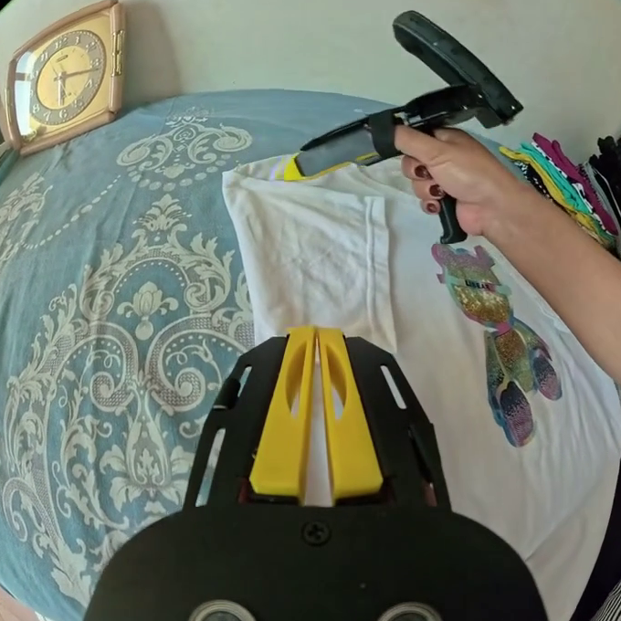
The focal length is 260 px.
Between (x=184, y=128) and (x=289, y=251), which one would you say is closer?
(x=289, y=251)

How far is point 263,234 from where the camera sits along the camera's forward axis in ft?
0.804

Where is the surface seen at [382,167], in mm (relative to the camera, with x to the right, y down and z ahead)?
(109, -225, 362)

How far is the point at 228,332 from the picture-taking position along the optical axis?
201 millimetres

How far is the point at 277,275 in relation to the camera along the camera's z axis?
226mm

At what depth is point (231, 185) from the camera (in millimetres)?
284

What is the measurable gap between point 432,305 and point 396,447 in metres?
0.203

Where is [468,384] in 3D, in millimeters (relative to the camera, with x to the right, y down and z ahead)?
(143, 64, 199)

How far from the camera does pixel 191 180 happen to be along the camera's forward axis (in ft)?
0.963

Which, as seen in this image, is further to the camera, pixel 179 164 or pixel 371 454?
pixel 179 164

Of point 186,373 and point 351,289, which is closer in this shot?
point 186,373

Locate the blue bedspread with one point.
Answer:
(57,331)

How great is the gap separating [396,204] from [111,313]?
13.49 inches

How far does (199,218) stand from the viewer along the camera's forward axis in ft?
0.856

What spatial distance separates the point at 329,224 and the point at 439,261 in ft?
0.433

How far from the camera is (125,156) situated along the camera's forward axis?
1.045 ft

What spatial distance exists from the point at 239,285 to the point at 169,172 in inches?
9.01

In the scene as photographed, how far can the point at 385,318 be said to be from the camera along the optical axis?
0.723ft
